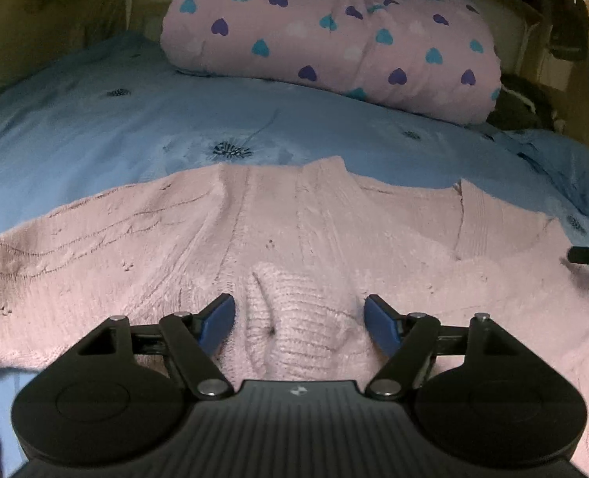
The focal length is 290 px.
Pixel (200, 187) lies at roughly 220 mm from the camera.
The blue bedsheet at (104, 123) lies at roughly 339 mm from the camera.
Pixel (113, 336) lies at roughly 83 mm from the camera.
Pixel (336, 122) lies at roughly 455 mm from the camera.
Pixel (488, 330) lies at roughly 82 mm from the camera.
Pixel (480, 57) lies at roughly 497 mm from the camera.
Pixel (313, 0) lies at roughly 486 mm from the camera.
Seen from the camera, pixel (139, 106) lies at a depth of 408 mm.
